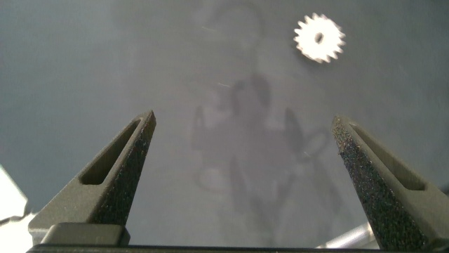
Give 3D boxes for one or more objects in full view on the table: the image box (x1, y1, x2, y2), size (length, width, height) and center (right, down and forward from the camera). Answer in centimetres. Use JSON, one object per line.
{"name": "white gear", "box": [294, 13, 345, 63], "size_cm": [5.1, 4.5, 2.5], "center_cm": [9.8, -9.3, 24.2]}

